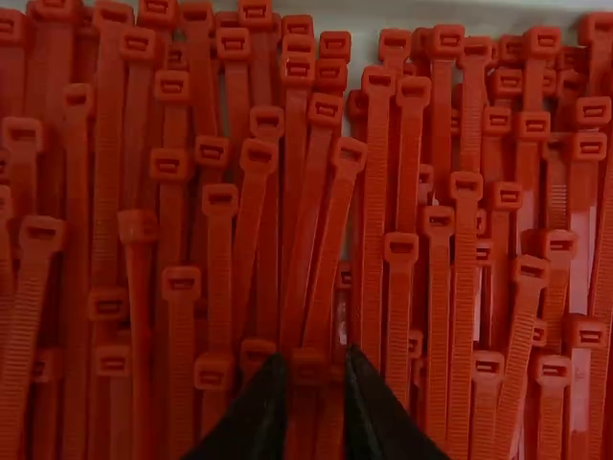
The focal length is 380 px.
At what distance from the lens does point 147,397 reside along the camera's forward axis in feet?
0.305

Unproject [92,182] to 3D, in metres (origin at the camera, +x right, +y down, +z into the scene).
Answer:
(-0.057, -0.013, 0.096)

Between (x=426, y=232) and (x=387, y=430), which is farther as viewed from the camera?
(x=426, y=232)

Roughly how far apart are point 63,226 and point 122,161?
2.1cm

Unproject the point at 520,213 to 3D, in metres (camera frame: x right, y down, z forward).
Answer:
(0.061, -0.006, 0.110)

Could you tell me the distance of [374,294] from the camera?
101 mm

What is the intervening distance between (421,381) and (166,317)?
71 millimetres

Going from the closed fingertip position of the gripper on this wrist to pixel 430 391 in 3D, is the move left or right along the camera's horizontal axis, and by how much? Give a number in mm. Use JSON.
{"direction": "right", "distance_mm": 31}

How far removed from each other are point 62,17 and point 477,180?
0.391 ft

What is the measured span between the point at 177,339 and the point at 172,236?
0.026 metres

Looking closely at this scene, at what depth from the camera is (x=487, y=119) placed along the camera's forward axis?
0.357 feet

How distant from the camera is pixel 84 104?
9.4 cm

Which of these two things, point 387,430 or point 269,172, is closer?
point 387,430

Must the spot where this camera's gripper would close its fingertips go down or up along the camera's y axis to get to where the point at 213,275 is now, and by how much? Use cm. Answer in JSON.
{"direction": "up", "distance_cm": 2.4}

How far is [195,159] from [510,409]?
4.32 inches

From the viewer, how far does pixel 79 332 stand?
9.4 cm

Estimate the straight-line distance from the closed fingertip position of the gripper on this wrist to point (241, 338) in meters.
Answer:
0.021

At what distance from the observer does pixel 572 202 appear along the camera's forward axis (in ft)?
0.355

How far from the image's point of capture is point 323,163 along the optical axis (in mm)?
102

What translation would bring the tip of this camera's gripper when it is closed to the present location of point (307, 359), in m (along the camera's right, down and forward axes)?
(-0.002, -0.002, 0.003)

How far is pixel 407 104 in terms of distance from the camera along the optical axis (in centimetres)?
10.4

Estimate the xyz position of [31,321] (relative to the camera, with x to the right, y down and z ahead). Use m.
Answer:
(-0.068, 0.021, 0.089)

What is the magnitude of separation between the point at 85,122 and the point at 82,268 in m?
0.037

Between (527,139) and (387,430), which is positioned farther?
(527,139)

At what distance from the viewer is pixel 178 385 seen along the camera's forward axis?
9.4cm
